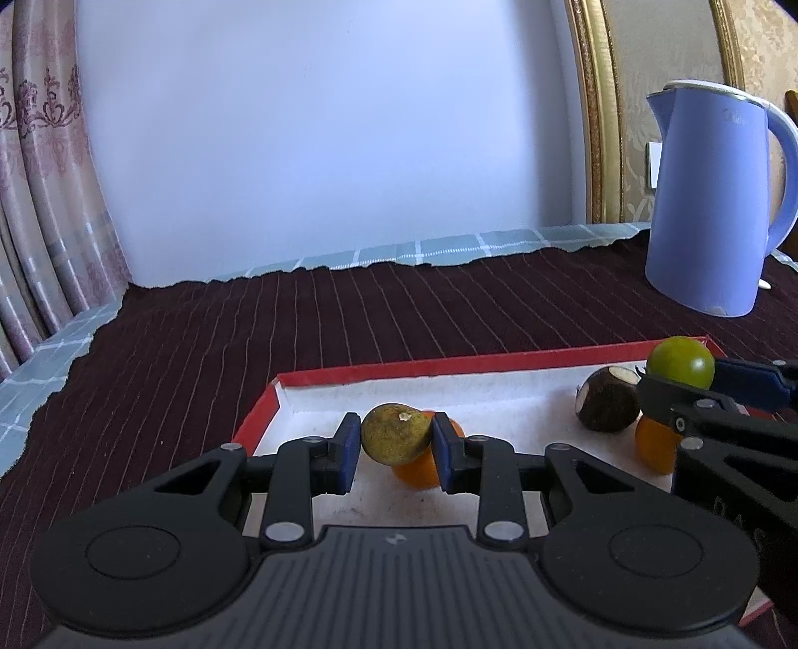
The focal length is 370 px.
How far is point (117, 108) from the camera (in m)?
0.64
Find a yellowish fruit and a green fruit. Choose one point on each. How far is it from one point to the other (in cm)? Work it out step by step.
Yellowish fruit: at (394, 433), depth ≈ 14.0 cm
Green fruit: at (680, 359), depth ≈ 12.5 cm
Offset in the image plane ≈ 12.4 cm
Depth offset = 14.0 - 12.5 = 1.5 cm
Total distance = √(offset in the image plane² + depth offset²) = √(12.4² + 1.5²) = 12.5 cm
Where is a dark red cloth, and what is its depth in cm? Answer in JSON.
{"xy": [170, 377], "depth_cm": 32.3}
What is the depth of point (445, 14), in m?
0.52
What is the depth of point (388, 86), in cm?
61.6
